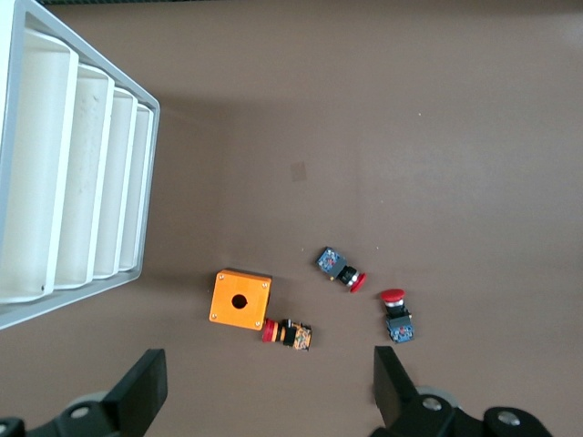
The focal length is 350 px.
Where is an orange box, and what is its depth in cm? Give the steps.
Position in the image: (241, 293)
Endpoints: (213, 295), (266, 304)
Span in pixels = √((266 − 213)² + (304 − 295)²) = 54 px
True span ≈ 7.8 cm
Depth = focal length × true span ÷ span in pixels = 350 × 7.8 ÷ 54 = 50.6 cm
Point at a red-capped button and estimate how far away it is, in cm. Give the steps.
Position in the image: (392, 296)
Endpoints: (381, 295), (404, 295)
Span in pixels = 404 − 381 = 23 px
True span ≈ 3.6 cm
Depth = focal length × true span ÷ span in pixels = 350 × 3.6 ÷ 23 = 54.8 cm
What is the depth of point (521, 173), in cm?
56.3
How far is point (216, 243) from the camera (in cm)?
56.8
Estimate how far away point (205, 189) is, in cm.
56.7
